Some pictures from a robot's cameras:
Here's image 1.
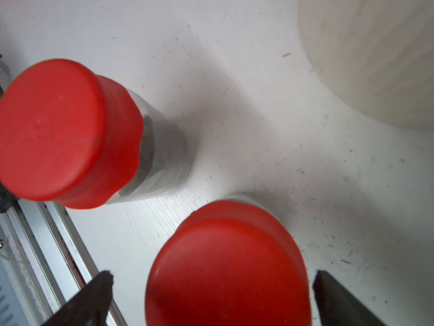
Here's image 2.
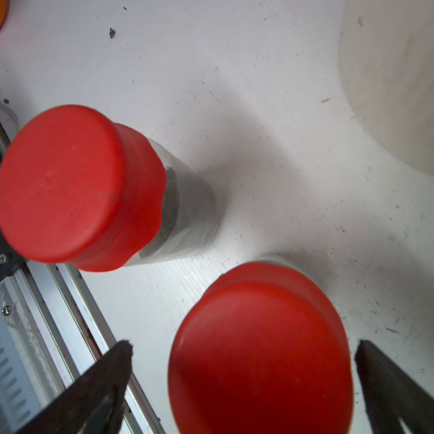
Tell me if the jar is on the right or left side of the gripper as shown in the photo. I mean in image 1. left
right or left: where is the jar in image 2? left
